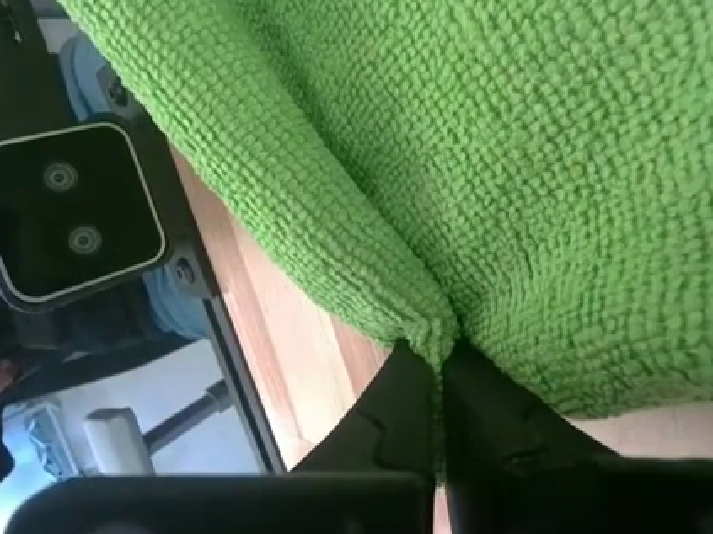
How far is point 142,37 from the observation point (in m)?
0.107

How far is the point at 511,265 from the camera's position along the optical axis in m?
0.099

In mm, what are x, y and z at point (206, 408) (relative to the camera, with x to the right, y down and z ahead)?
(-233, 220, 858)

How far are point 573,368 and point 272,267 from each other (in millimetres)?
87

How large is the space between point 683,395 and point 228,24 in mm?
105

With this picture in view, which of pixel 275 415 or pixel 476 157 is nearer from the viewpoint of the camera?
pixel 476 157

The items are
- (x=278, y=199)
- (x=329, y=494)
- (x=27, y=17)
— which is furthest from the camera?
(x=27, y=17)

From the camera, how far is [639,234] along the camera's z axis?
81mm

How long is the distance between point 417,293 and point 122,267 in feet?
0.311

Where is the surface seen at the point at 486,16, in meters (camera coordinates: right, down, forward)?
(0.020, -0.039, 0.084)

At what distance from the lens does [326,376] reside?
0.498 feet

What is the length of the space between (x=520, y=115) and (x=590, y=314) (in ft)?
0.110

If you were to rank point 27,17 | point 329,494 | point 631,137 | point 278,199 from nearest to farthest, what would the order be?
point 329,494 → point 631,137 → point 278,199 → point 27,17

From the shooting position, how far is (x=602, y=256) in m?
0.086

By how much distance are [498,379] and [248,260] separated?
0.093 m

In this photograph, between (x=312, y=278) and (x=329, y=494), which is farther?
(x=312, y=278)

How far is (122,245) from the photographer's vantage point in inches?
6.22

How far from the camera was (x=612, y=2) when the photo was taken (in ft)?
0.241

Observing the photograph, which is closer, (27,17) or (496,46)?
(496,46)

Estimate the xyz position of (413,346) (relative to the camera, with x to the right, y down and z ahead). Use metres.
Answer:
(0.011, 0.015, 0.101)

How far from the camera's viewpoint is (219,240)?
16.7 centimetres

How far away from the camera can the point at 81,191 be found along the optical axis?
0.152 m
